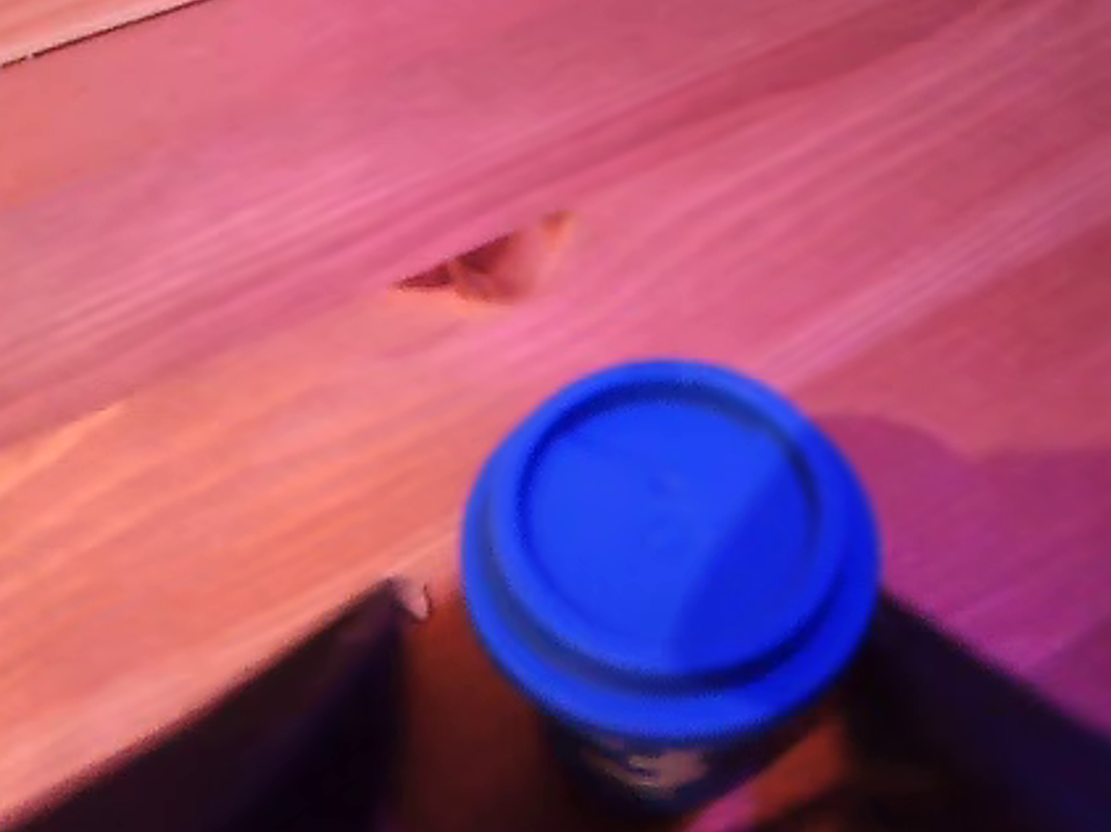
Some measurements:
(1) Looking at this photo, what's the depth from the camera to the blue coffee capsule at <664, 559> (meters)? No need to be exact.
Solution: About 0.10 meters
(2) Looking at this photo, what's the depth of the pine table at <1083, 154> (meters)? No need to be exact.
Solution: About 0.18 meters
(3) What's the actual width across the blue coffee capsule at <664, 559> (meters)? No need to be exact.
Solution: About 0.03 meters
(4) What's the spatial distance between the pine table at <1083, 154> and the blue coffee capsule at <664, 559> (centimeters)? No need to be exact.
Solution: About 12 centimeters
